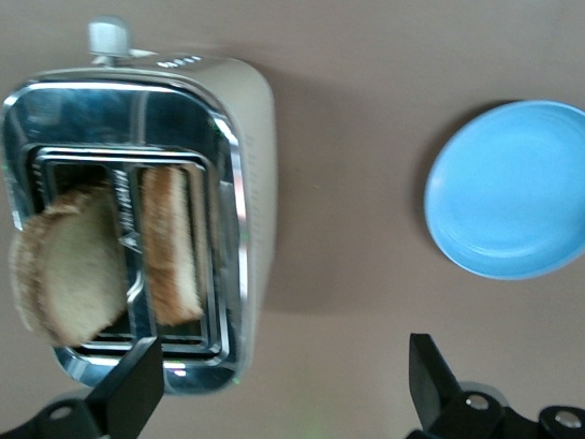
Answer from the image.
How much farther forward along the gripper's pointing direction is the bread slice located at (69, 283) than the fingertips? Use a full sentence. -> Along the tool axis, the bread slice located at (69, 283) sits beyond the tool tip by 0.091 m.
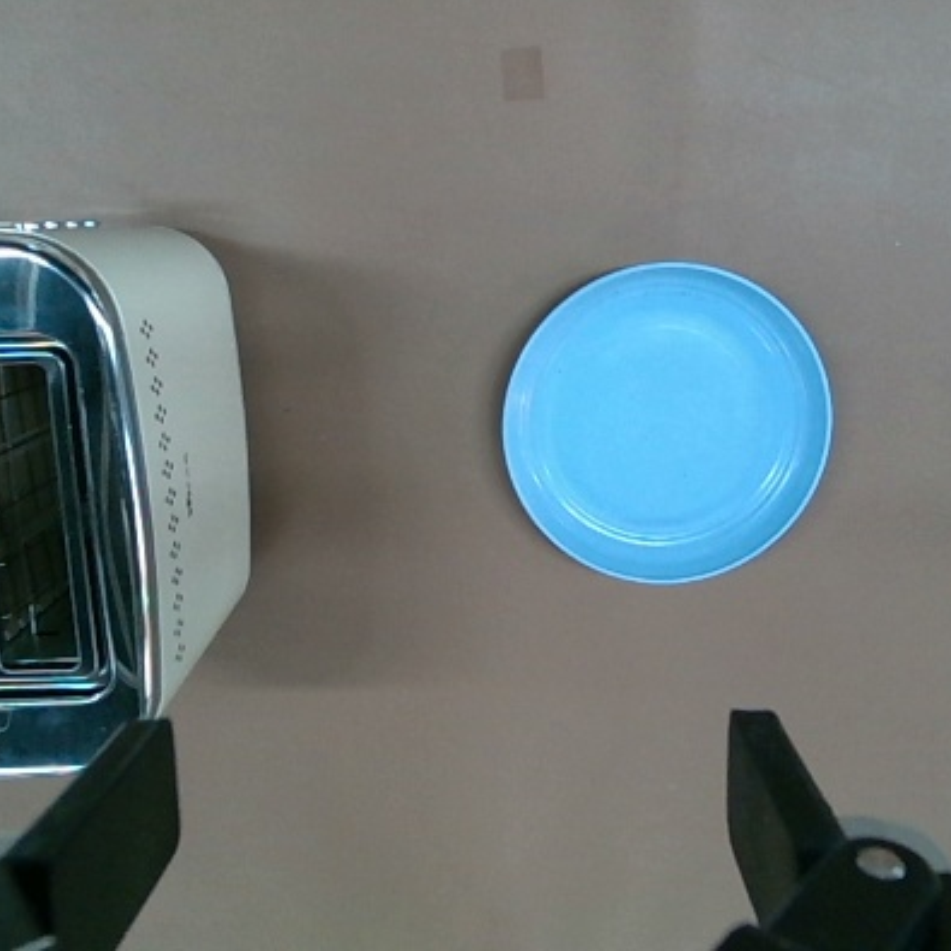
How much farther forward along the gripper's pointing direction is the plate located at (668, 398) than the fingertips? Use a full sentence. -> Along the tool axis, the plate located at (668, 398) sits beyond the tool tip by 0.414 m.
